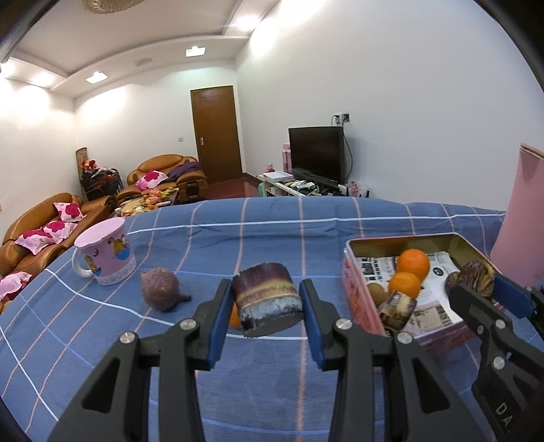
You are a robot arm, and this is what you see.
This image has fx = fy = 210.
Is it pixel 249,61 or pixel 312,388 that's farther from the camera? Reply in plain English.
Probably pixel 249,61.
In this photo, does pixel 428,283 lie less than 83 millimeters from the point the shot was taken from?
No.
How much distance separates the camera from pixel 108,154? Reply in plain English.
Estimated at 3065 millimeters.
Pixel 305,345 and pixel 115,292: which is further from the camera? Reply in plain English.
Pixel 115,292 lies farther out.
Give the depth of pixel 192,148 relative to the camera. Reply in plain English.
I'd say 3754 millimeters.
